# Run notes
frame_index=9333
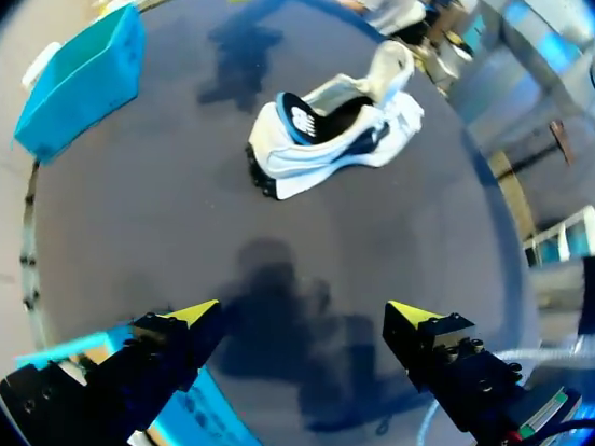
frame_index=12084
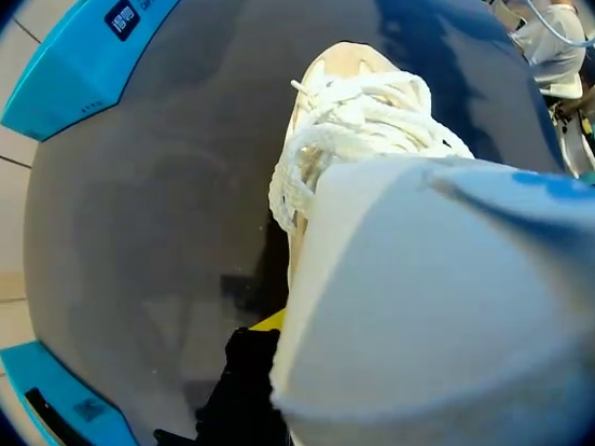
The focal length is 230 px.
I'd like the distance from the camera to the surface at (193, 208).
The camera is 17.1 cm from the surface at (193, 208).
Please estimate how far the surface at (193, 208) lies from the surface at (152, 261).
6.3 cm or so.
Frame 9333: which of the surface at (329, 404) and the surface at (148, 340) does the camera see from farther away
The surface at (329, 404), by depth.
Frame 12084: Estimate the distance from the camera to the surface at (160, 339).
That's 16.2 cm.
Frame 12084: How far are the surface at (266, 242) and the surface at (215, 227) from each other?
Approximately 4.3 cm.
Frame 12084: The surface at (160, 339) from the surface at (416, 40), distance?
Approximately 41.9 cm.
